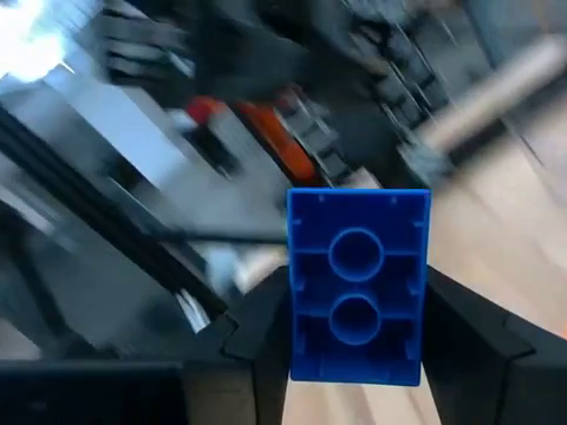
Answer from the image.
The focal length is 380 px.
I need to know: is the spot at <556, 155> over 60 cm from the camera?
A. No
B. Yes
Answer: A. No
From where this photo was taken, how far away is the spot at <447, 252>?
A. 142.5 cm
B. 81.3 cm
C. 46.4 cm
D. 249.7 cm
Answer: C. 46.4 cm
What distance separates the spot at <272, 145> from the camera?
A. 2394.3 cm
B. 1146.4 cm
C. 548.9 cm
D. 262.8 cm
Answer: D. 262.8 cm
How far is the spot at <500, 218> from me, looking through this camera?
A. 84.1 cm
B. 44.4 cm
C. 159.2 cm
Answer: B. 44.4 cm
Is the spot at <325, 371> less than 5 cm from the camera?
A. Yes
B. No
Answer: B. No
